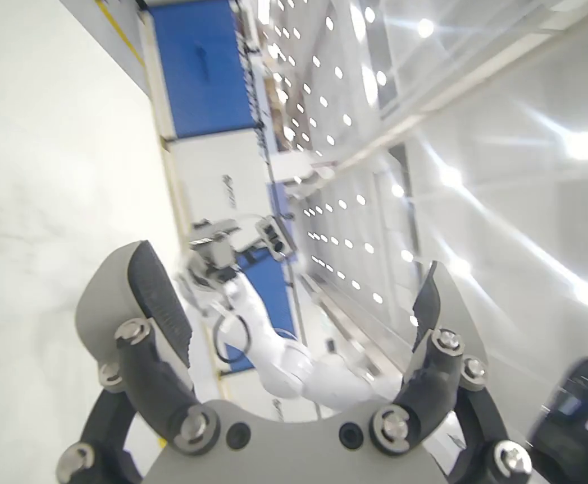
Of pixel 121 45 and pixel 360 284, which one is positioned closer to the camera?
pixel 121 45

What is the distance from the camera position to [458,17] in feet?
11.83

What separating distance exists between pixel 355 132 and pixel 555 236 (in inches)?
148.79

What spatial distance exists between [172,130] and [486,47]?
4229 millimetres

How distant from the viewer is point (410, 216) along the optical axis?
16.754 ft

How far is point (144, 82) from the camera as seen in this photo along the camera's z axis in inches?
112.20

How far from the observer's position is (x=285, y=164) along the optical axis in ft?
18.90

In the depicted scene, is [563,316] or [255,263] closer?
[255,263]

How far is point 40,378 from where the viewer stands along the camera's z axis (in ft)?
0.82

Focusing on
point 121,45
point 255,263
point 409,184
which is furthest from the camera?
point 409,184

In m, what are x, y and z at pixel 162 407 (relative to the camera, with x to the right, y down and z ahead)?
(-0.033, 0.041, 0.064)

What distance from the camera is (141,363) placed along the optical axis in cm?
7.2

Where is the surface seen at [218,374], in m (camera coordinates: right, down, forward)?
(-1.034, 1.805, 3.589)

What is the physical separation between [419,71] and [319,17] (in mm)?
2341

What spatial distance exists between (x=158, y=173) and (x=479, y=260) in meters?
4.74

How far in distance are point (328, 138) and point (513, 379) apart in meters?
5.82

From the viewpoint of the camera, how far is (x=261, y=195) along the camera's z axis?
130.24 inches

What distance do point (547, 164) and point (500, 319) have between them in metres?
2.32

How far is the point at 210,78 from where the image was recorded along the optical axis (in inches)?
121.52

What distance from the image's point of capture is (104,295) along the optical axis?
89 millimetres

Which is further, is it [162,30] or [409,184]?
[409,184]

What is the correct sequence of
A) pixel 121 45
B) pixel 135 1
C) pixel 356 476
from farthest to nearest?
pixel 135 1
pixel 121 45
pixel 356 476

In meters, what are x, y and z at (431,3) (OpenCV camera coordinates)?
(1.977, -3.456, 3.699)
